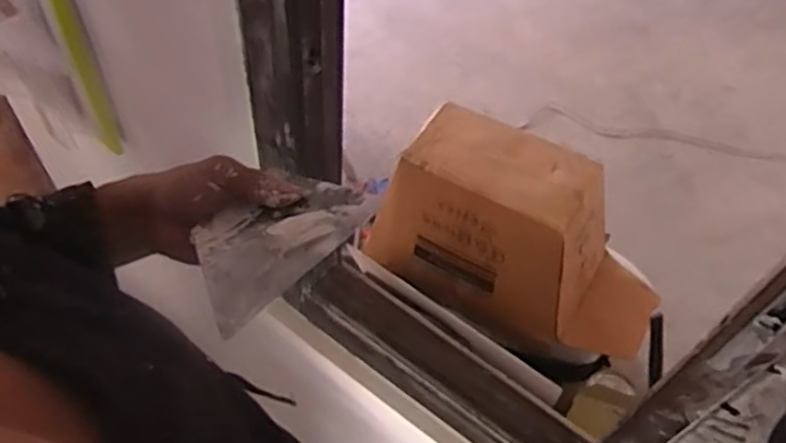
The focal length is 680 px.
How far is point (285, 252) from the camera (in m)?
0.472
